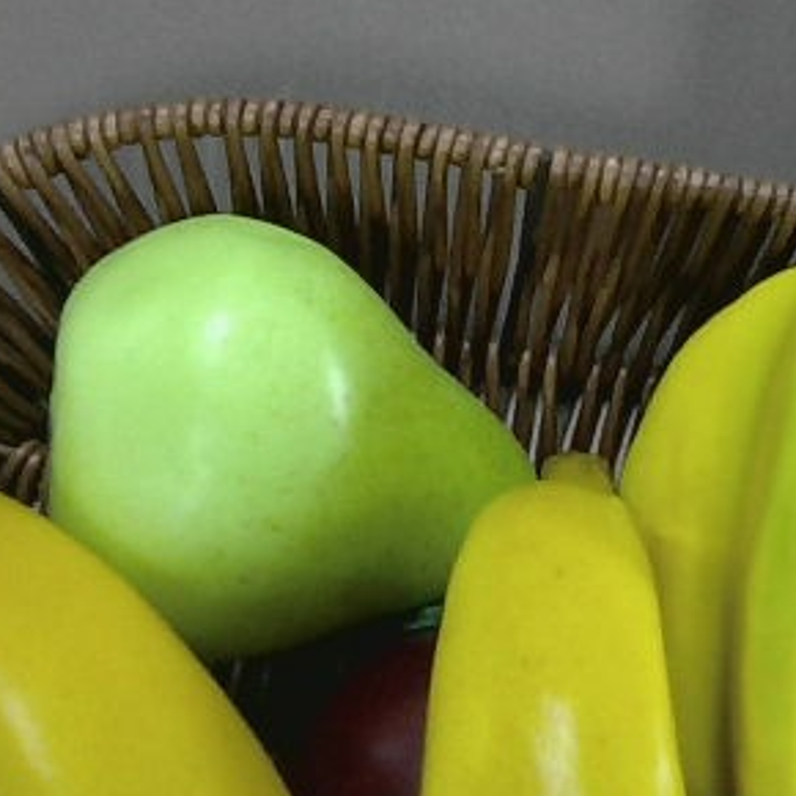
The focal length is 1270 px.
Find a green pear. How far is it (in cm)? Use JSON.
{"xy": [262, 451], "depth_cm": 19.5}
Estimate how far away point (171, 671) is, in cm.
17.7
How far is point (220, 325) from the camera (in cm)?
19.8
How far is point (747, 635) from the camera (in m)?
0.197
